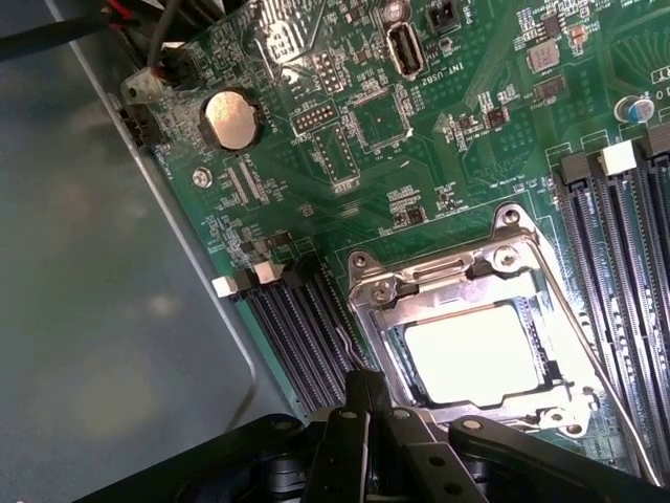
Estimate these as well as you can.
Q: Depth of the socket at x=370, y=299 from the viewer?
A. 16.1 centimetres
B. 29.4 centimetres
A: A
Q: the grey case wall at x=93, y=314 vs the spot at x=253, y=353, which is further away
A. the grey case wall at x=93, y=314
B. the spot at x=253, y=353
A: B
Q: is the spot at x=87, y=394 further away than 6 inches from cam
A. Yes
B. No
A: B
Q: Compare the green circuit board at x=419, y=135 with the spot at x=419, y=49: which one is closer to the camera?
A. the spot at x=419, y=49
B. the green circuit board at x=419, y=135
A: A
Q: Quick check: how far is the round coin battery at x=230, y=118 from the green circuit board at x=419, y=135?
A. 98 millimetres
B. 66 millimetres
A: B
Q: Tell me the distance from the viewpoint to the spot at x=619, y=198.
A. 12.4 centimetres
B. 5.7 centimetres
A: A
